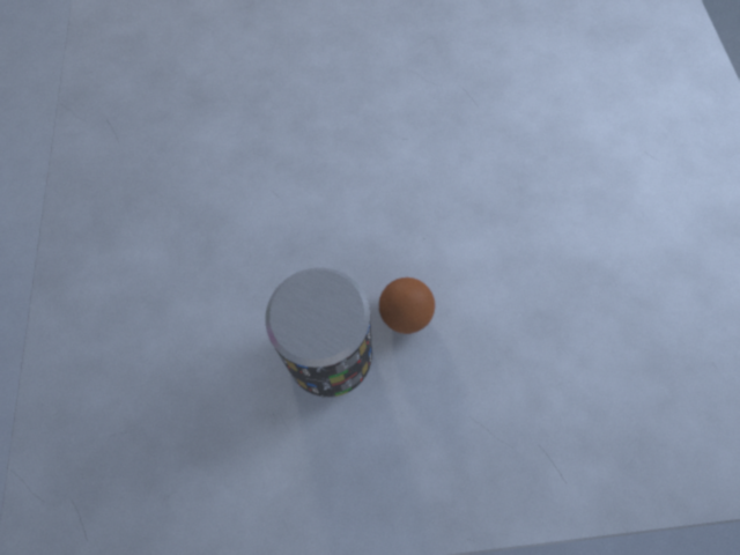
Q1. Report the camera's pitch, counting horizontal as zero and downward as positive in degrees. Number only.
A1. 67

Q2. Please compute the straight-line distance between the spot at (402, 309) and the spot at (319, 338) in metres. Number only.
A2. 0.10

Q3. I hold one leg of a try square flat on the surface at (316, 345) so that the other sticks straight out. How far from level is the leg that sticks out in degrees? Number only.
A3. 90

